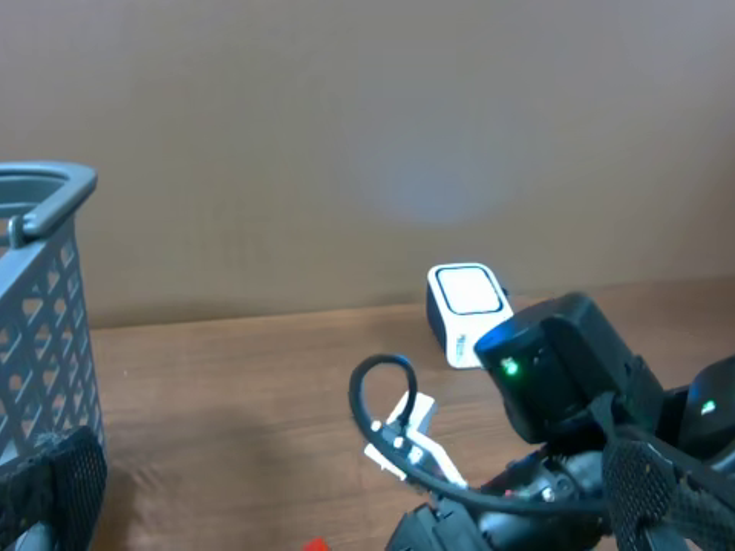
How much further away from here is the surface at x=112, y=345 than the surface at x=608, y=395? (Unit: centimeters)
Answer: 39.6
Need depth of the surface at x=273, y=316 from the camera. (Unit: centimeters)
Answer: 71.4
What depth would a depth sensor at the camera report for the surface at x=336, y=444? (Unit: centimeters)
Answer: 49.2
